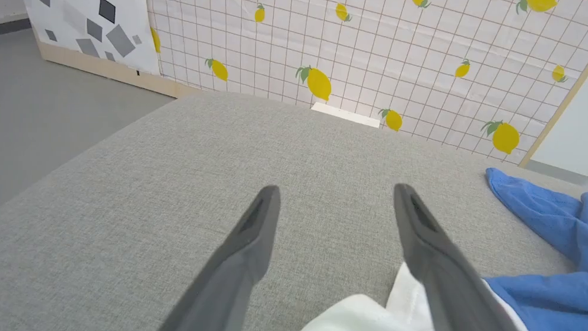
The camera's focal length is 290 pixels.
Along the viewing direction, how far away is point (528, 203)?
Approximately 11 inches.

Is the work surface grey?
Yes, it's grey.

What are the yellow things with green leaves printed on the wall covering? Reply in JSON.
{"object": "lemons"}

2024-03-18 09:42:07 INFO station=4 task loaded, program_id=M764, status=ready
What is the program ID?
M764

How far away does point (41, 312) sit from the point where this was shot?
It's roughly 7 inches from the lens.

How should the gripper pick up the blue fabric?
Pinch a raised fold or loose edge gently and lift slowly so it doesn't snag or slip.

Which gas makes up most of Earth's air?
Nitrogen

